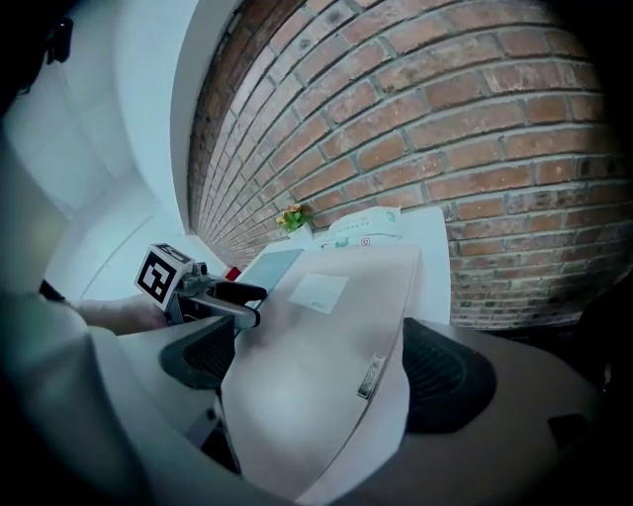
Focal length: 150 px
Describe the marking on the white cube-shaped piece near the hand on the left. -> a black and white square marker code
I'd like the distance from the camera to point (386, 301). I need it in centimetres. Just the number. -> 13.9
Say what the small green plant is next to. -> The small plant is next to the brick wall.
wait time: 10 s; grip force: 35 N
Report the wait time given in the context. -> The wait time is 10 s.
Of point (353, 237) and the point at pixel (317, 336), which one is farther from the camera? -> point (353, 237)
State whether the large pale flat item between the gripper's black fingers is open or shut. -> shut
